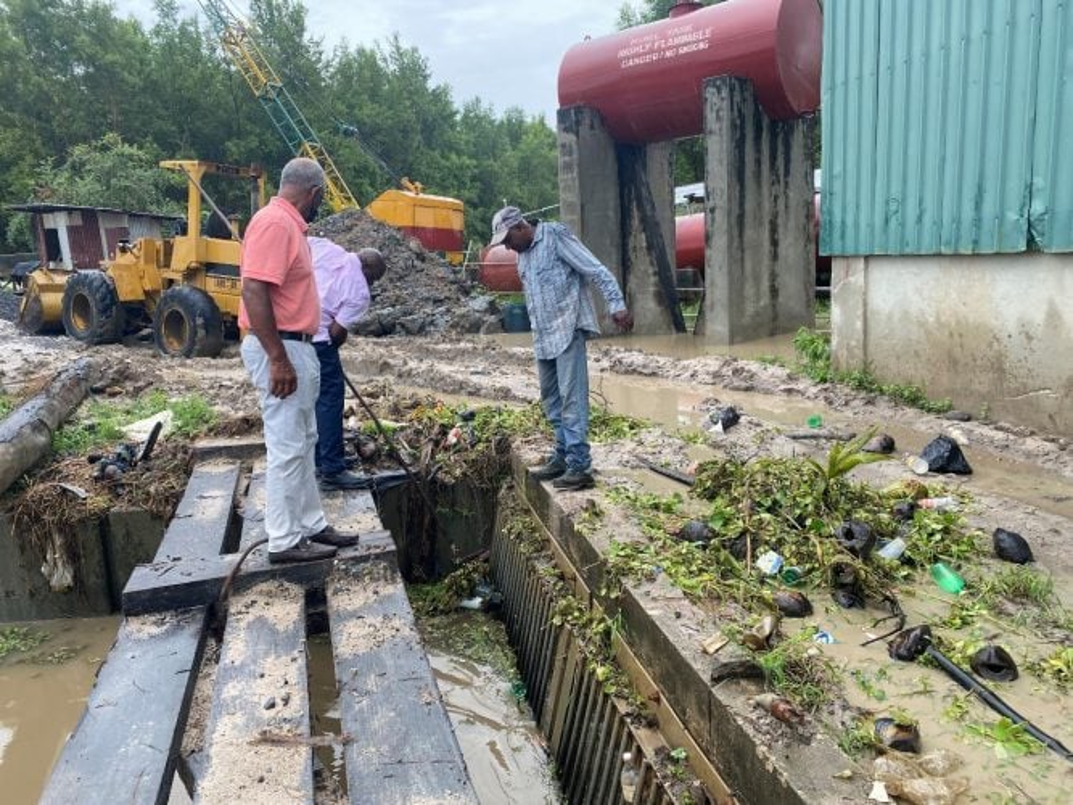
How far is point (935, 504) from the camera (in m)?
4.508
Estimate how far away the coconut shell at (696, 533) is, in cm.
401.6
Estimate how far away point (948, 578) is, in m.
3.529
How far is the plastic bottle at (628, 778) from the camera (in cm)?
319.9
